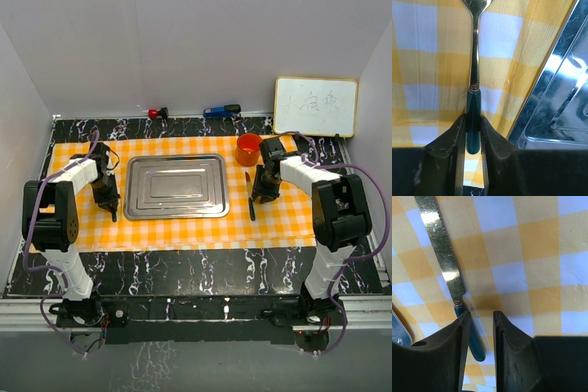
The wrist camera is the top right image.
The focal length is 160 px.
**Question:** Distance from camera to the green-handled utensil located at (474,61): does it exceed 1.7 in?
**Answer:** Yes

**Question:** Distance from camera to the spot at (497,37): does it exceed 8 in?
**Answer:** No

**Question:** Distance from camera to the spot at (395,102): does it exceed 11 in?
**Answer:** No

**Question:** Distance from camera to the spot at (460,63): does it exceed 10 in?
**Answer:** No

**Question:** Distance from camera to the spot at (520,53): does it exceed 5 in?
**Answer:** No

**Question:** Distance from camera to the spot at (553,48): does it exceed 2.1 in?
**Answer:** Yes

